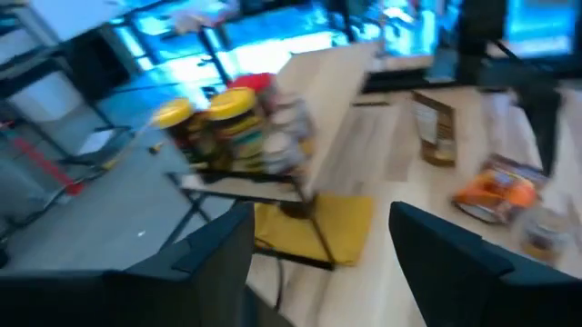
Determine the 3D coordinates of the orange foil packet in the camera frame, defined as x right, y down, z forward, and express them in centimetres. (28.1, 3.4, 39.2)
